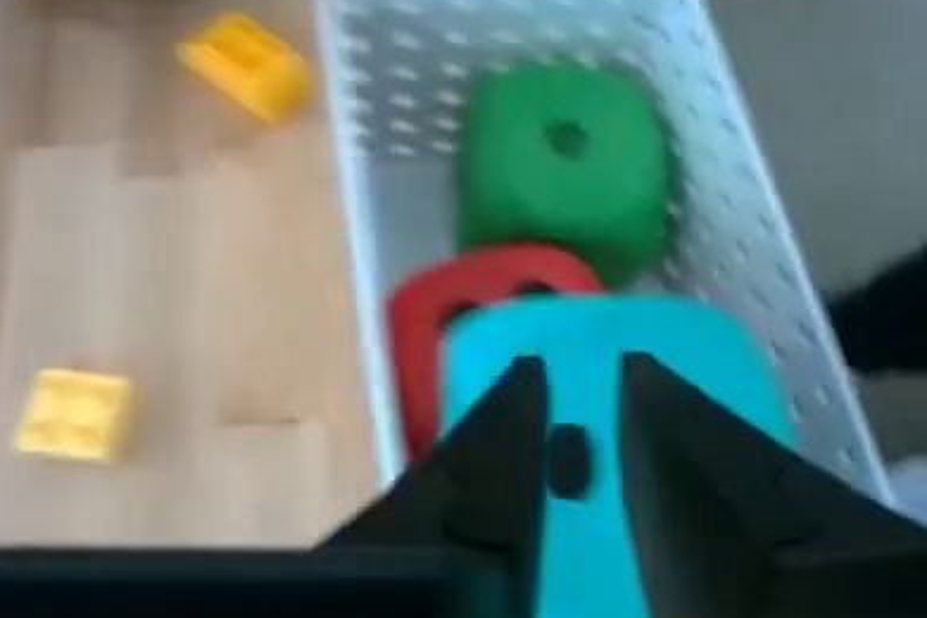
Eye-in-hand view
If a laser pointer's dot moved from the red soft die near column 495, row 274 to the yellow block near column 236, row 53 on a screen displaying this picture, would it travel right or left? Answer in JSON.
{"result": "left"}

From the camera's view, which way should the yellow block near column 236, row 53 not be slid if it is meant to get closer to the red soft die near column 495, row 274 sideways: left or right? Answer in JSON.
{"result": "left"}

